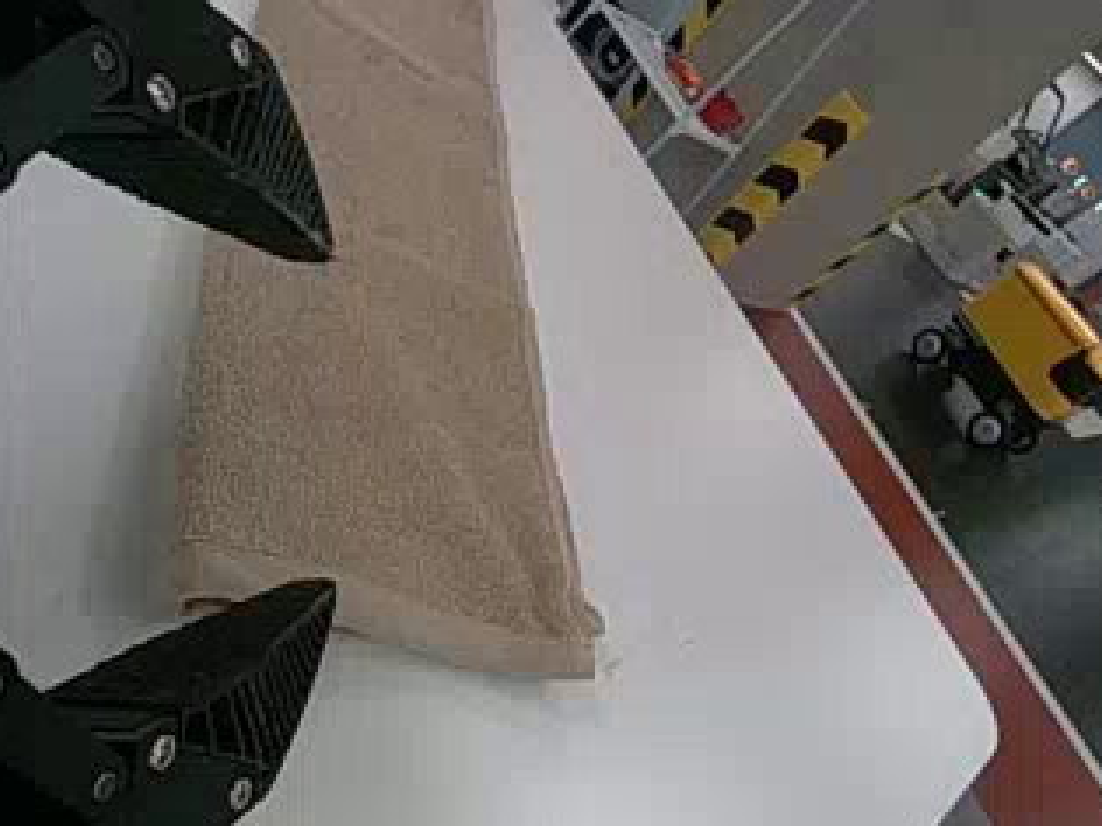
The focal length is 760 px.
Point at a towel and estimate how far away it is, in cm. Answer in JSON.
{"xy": [369, 467], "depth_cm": 29.0}
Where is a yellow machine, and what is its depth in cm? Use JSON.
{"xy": [1023, 351], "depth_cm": 369.2}
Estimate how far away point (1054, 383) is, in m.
3.605
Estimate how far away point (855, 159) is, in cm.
236.4
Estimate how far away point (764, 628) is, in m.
0.403
